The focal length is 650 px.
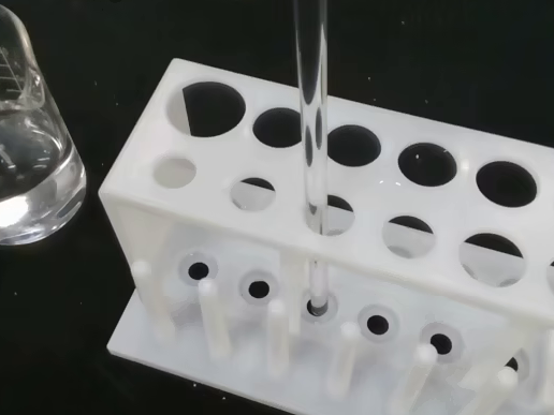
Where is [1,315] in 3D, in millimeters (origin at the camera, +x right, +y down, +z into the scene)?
(-126, 50, 303)

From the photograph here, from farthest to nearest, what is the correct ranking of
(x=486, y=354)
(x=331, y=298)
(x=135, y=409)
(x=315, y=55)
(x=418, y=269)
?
(x=331, y=298) → (x=135, y=409) → (x=486, y=354) → (x=418, y=269) → (x=315, y=55)

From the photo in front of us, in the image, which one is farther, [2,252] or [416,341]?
[2,252]

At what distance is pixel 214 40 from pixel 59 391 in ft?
0.723

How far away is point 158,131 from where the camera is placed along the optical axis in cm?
24.8

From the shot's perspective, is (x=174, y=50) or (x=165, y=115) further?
(x=174, y=50)

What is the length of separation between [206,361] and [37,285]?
9.2 centimetres

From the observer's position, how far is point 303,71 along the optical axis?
0.571 feet

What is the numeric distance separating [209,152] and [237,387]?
4.13 inches

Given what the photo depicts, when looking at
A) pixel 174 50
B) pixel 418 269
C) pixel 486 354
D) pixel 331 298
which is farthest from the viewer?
pixel 174 50

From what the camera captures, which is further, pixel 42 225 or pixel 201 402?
pixel 42 225

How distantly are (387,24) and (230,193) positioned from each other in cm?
21.8

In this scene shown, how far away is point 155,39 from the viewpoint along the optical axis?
0.398 meters

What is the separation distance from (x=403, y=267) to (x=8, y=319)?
18.9 cm

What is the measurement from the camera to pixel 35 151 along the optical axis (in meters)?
0.281

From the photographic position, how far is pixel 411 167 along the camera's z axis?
340mm

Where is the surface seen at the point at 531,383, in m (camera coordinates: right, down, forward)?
(0.107, 0.074, 0.278)

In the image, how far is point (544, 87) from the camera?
1.232 ft

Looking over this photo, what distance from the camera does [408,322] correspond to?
0.295m

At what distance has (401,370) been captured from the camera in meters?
0.283

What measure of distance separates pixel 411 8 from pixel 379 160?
20.5 centimetres

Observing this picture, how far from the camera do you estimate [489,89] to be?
375 mm

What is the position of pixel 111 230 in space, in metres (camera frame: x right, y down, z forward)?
(-0.083, 0.011, 0.327)
